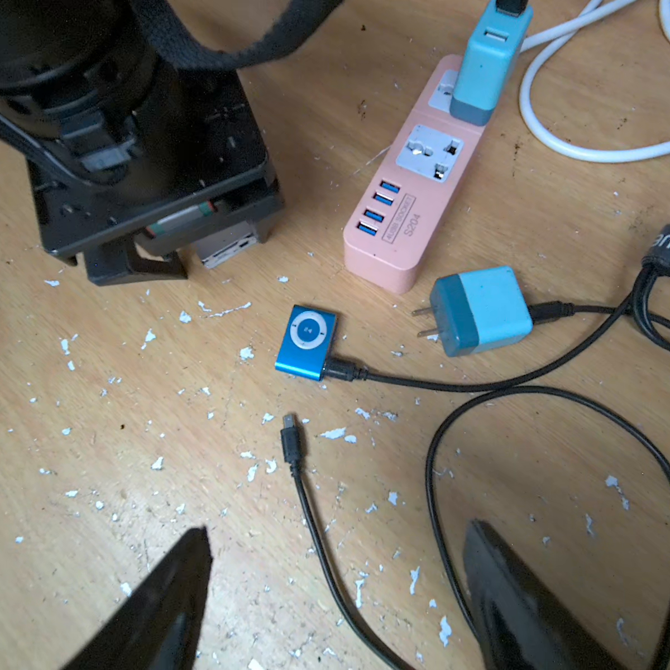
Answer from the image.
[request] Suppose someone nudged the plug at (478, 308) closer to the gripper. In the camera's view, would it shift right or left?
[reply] left
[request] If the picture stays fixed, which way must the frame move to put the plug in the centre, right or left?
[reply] right
